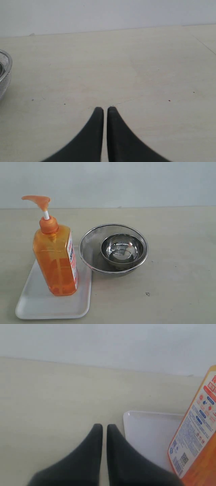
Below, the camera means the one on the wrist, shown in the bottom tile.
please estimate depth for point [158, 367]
Point [158, 367] appears at a camera distance of 67.9 cm.

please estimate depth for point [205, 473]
Point [205, 473] appears at a camera distance of 23.2 cm.

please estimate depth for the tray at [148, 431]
The tray at [148, 431] appears at a camera distance of 39.3 cm.

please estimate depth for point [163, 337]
Point [163, 337] appears at a camera distance of 60.8 cm.

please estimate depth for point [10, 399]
Point [10, 399] appears at a camera distance of 44.7 cm.

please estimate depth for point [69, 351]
Point [69, 351] appears at a camera distance of 65.6 cm.

